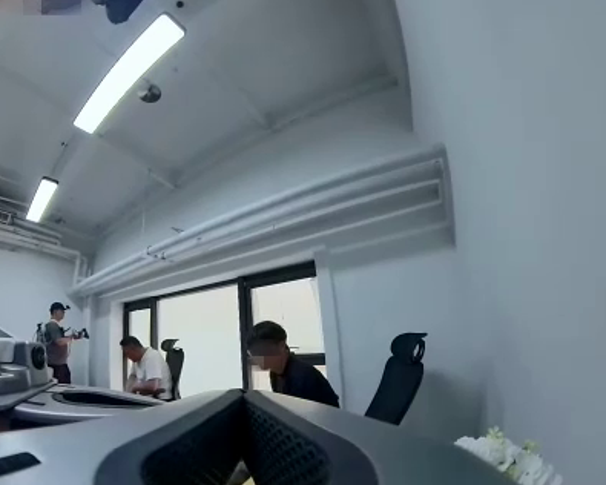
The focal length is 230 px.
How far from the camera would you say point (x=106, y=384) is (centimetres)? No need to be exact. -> approx. 259 cm
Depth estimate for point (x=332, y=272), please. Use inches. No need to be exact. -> approx. 74 in
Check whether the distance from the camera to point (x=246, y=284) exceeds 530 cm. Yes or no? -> no
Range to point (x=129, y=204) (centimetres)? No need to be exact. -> approx. 292 cm
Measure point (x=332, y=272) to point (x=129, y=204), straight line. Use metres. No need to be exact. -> approx. 3.12 m
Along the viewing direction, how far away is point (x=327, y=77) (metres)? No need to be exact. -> approx. 2.10 m
